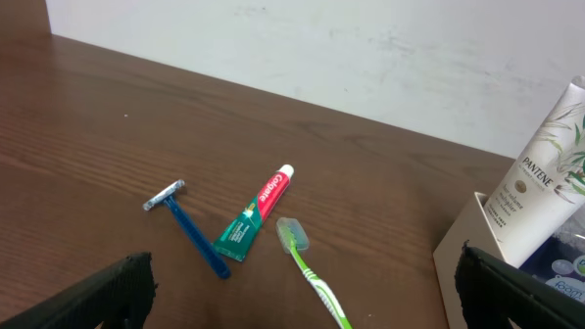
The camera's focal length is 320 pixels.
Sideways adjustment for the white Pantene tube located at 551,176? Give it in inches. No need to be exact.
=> right: 7 inches
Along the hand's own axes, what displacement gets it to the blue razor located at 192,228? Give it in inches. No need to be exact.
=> left: 4 inches / down: 5 inches / forward: 7 inches
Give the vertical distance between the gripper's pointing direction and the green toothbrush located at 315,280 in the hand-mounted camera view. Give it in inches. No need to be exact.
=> down: 6 inches
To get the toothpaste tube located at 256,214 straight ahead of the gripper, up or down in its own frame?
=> down
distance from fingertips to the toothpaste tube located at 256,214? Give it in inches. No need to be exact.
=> approximately 9 inches
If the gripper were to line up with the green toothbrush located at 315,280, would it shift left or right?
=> right
